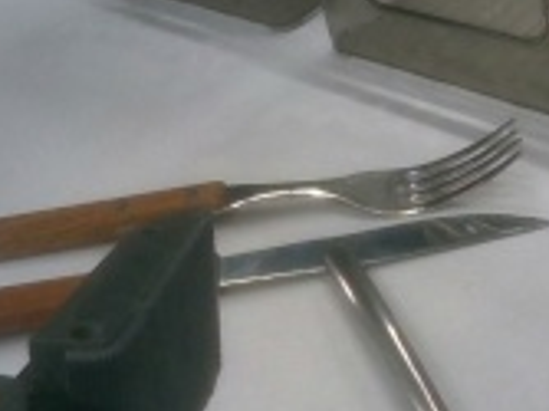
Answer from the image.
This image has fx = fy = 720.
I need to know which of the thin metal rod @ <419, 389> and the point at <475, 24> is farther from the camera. Looks like the point at <475, 24>.
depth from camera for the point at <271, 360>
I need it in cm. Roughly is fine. The depth is 21 cm.
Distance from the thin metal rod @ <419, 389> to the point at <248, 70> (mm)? ~194 mm
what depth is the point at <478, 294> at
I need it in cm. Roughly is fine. I'd estimate 21 cm.
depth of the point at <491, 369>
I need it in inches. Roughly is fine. Depth: 7 in.
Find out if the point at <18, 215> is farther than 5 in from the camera yes
